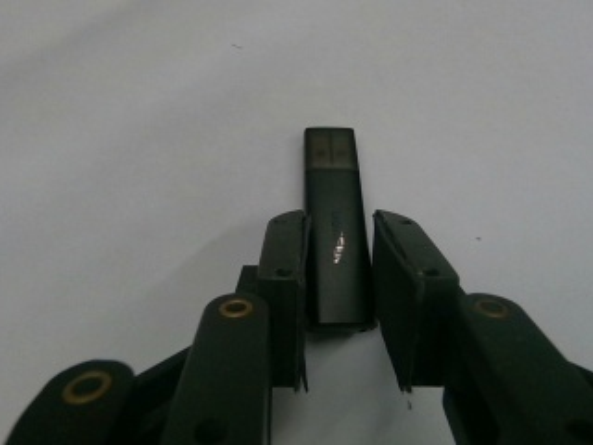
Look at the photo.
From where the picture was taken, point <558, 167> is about 5.1 inches away.
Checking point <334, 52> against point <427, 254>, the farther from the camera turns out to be point <334, 52>.
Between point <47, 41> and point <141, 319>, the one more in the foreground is point <141, 319>.
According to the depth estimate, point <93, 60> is 5.5 inches from the camera.
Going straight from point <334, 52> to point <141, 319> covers 4.4 inches.
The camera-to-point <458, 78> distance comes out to 5.7 inches.
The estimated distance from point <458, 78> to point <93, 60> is 5.1 inches.
